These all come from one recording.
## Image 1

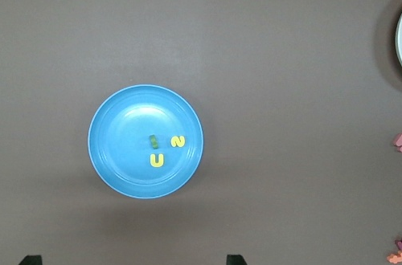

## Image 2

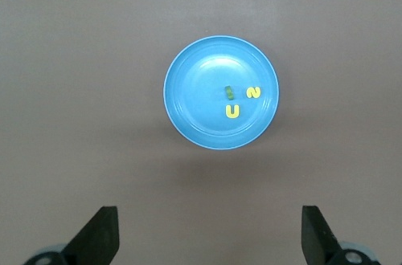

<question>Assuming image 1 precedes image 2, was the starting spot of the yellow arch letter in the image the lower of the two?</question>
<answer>Yes</answer>
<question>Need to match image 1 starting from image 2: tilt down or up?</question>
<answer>Up</answer>
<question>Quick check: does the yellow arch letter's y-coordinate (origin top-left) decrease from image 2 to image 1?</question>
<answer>No</answer>
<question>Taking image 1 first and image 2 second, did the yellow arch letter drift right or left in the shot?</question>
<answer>Right</answer>
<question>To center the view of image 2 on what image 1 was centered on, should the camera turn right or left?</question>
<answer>Right</answer>
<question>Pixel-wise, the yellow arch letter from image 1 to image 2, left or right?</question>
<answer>Right</answer>
